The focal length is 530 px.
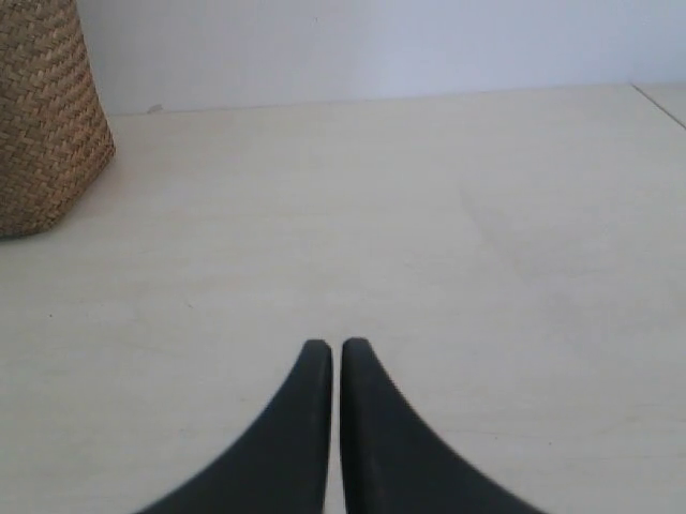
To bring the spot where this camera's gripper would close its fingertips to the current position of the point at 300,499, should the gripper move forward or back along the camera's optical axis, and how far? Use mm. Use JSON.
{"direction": "back", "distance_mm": 60}

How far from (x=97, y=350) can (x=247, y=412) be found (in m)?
0.12

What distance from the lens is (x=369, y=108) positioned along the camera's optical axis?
636mm

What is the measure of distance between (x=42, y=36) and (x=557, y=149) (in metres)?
0.46

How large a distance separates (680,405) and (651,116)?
0.38 metres

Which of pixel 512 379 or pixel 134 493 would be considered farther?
pixel 512 379

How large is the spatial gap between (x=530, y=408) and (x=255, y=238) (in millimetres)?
247

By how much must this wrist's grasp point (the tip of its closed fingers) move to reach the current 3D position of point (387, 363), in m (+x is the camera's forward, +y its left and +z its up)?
(0.201, -0.029, -0.047)

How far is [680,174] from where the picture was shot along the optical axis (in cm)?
46.5

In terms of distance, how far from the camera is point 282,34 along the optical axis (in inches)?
23.86

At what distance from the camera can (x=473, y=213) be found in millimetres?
442

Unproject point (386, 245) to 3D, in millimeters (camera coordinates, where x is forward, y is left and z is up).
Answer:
(415, -36, -9)

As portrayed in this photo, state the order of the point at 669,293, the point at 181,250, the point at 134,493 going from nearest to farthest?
the point at 134,493 < the point at 669,293 < the point at 181,250

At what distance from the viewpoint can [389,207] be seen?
45.9cm

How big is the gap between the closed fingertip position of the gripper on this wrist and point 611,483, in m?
0.20

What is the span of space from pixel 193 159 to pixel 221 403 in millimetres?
324

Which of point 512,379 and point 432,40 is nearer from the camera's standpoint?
point 512,379

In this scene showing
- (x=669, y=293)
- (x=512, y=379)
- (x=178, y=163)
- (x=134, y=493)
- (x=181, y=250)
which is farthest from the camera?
(x=178, y=163)

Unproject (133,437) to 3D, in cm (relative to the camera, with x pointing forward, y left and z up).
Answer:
(29.6, 11.5, -11.3)

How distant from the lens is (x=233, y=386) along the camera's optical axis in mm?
318

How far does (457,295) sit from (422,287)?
2.4cm

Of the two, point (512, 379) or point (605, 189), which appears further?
point (605, 189)

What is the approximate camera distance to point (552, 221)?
42.4 centimetres

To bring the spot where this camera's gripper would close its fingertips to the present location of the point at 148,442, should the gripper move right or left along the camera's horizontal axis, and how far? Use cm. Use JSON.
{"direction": "left", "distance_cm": 10.5}

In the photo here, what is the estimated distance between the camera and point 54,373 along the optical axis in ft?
1.11

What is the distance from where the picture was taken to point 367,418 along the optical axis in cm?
8.2

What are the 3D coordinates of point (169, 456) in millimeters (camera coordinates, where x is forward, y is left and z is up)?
(284, 91, -119)
